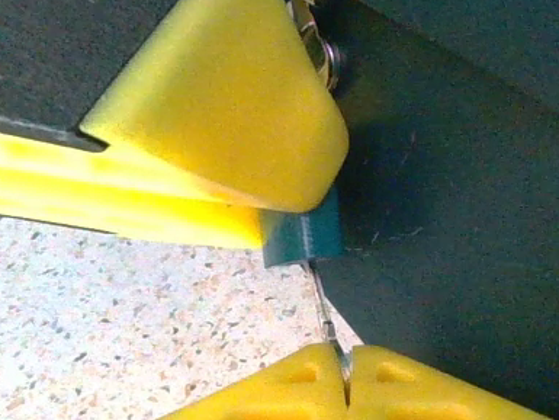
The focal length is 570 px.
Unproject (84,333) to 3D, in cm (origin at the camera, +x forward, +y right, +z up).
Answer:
(21.8, -7.0, -4.4)

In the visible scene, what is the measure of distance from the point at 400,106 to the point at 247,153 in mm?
28

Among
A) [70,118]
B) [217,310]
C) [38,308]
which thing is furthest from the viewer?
[38,308]

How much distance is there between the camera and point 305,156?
0.090 meters

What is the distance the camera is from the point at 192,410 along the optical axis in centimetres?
7.4

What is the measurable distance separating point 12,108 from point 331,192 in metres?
0.051

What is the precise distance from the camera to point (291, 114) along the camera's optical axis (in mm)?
86

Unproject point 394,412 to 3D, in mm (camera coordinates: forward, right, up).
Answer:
(72, 14, -25)

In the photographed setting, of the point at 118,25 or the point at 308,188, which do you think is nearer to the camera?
the point at 118,25

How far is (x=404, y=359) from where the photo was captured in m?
0.084

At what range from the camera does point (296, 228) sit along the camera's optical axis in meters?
0.096

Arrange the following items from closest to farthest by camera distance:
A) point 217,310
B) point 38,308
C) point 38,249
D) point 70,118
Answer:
1. point 70,118
2. point 217,310
3. point 38,308
4. point 38,249

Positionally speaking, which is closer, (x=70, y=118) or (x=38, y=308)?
(x=70, y=118)

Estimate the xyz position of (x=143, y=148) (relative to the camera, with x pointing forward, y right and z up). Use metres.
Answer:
(0.069, -0.016, 0.007)

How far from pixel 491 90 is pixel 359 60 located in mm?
27

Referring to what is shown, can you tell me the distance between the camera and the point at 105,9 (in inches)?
2.74

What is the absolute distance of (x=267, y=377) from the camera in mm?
82

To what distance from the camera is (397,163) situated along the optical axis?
0.096 m

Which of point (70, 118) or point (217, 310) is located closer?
point (70, 118)

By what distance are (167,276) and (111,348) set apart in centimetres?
3.1

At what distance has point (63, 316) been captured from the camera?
227mm

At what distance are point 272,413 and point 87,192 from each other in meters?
0.046

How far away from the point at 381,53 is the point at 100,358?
6.36 inches
